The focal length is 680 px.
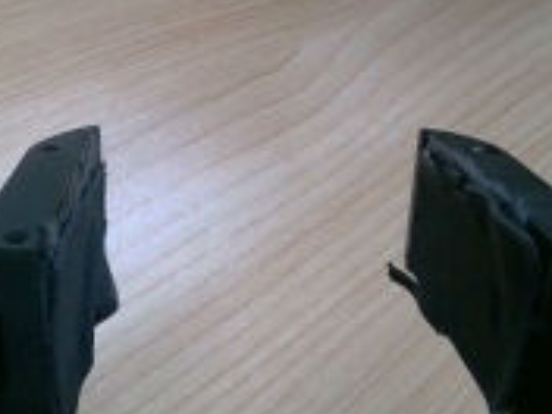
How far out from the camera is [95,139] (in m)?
0.10

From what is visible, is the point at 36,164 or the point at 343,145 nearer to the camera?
the point at 36,164

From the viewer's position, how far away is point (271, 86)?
0.21 metres

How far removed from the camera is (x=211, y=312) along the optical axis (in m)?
0.17

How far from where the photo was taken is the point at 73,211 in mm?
83

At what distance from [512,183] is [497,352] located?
2.1cm

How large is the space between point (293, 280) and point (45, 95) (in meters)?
0.08

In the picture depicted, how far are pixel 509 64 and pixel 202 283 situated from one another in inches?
6.11

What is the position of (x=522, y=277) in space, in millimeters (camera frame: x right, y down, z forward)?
(27, 8, 80)

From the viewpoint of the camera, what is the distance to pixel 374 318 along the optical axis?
195mm

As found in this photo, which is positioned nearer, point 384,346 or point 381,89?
point 384,346

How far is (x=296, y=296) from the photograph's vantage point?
18.8 centimetres

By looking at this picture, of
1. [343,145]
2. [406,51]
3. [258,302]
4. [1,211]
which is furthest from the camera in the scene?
[406,51]

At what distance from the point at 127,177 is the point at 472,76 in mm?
137

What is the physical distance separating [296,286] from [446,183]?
0.10 m

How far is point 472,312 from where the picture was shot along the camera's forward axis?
9.2 cm

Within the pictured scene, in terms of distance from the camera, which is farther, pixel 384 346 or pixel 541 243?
pixel 384 346

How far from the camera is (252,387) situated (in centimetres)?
17.2

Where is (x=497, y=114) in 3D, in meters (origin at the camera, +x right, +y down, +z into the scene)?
(0.077, -0.033, 0.250)

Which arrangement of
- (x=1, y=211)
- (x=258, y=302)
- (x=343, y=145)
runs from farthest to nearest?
(x=343, y=145), (x=258, y=302), (x=1, y=211)

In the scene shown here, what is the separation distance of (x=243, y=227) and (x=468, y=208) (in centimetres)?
10.3

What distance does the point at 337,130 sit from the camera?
8.52 inches

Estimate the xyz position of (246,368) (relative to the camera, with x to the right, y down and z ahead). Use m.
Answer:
(-0.008, 0.040, 0.173)
